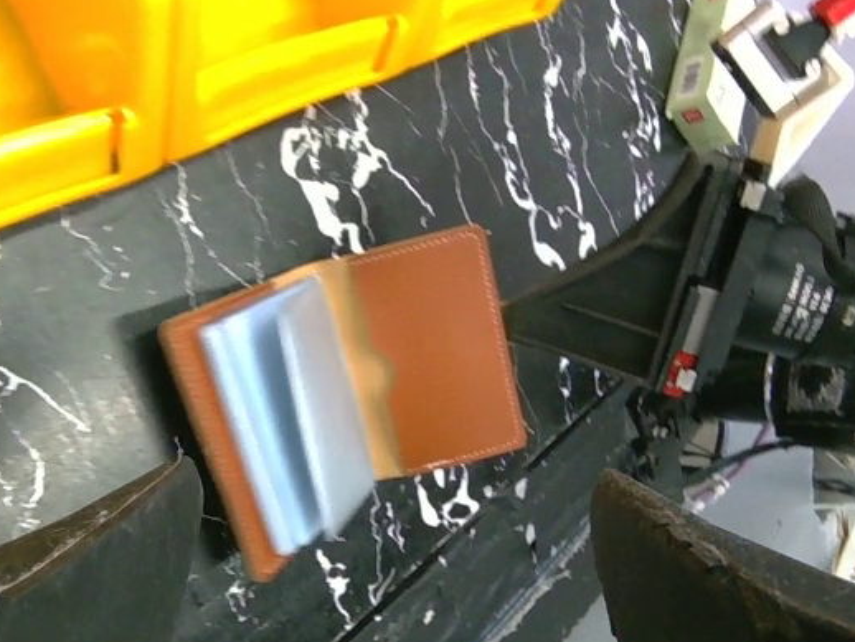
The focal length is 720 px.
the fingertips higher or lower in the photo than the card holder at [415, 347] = lower
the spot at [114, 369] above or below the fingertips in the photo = above
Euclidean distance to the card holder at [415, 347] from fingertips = 6.5 in
